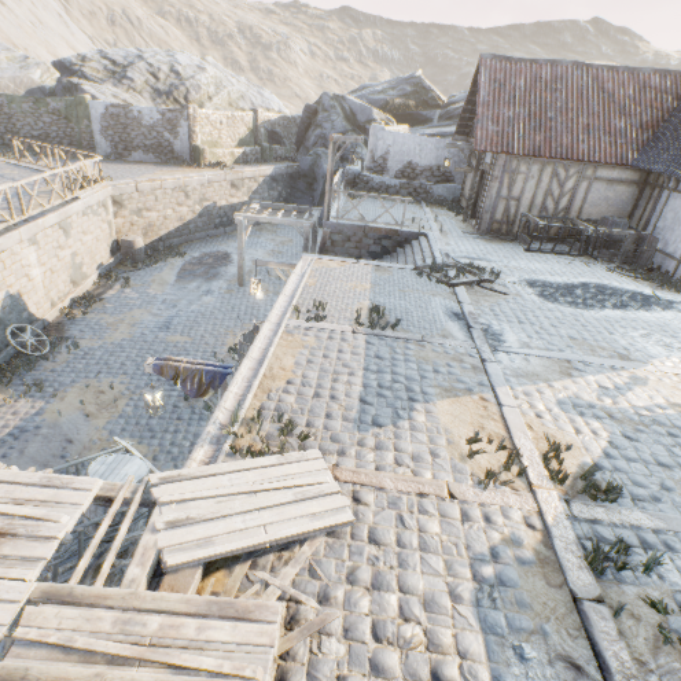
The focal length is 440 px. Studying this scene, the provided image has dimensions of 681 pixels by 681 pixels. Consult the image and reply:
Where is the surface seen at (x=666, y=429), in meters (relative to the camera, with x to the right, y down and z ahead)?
(5.11, 1.41, 7.07)

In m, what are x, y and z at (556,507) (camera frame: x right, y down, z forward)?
(2.56, 1.99, 5.25)

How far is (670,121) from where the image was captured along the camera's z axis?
53.2 feet

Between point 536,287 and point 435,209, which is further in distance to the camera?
point 435,209

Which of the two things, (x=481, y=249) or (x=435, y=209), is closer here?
(x=481, y=249)

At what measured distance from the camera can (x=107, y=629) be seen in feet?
10.8

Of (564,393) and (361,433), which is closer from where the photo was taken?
(361,433)

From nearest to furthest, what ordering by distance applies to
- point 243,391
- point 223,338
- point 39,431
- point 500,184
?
point 243,391 < point 39,431 < point 223,338 < point 500,184

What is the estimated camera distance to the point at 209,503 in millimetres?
4585

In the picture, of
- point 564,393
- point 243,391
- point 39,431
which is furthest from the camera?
point 39,431

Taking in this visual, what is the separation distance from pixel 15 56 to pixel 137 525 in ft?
115

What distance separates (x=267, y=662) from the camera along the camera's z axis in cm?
325

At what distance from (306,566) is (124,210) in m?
20.6

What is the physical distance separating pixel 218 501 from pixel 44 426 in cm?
809

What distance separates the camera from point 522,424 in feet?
21.8

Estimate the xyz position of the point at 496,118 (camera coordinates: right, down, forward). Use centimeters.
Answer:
(564, -803, 1661)

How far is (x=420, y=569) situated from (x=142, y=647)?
261 cm

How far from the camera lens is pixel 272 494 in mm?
4801

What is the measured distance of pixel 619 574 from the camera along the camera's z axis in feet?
15.1

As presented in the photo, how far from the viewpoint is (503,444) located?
6.30 m

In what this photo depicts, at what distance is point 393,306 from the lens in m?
10.4

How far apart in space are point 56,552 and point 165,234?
19803 millimetres

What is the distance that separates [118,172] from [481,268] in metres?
19.5
